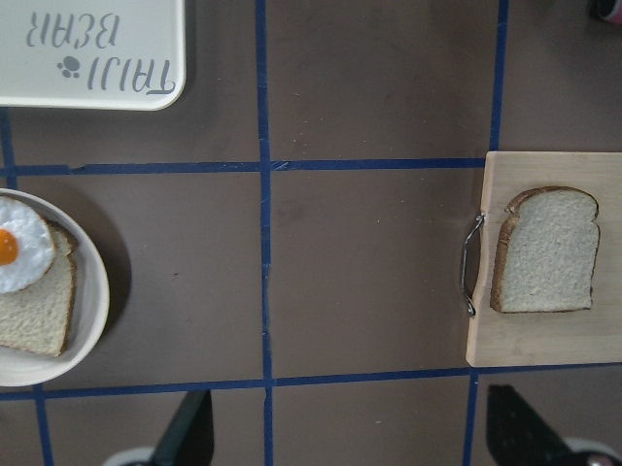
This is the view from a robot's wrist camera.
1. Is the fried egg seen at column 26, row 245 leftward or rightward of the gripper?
left
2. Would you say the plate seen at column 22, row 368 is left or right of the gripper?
left
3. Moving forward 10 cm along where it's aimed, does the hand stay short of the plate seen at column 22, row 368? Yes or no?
yes
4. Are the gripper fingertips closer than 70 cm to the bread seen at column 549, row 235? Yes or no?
yes
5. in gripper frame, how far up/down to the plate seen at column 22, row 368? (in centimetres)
down by 11.4 cm
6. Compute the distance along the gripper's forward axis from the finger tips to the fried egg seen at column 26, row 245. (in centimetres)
26.4 cm
